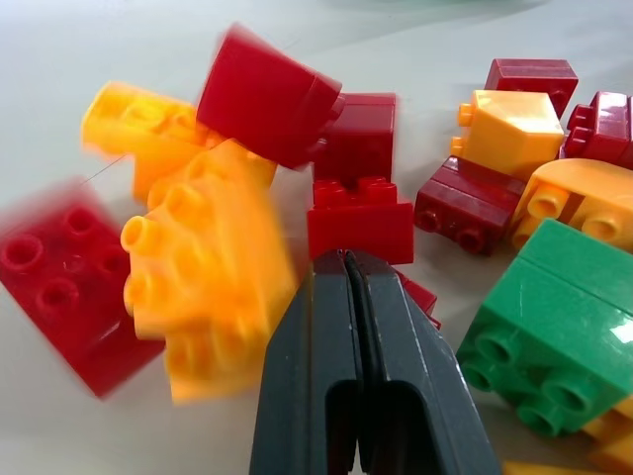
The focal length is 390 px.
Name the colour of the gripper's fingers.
Black or dark grey.
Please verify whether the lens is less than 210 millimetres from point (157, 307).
yep
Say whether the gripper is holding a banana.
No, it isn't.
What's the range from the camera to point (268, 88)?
111 millimetres
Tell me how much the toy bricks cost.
I can't tell the price of the bricks from the photo.
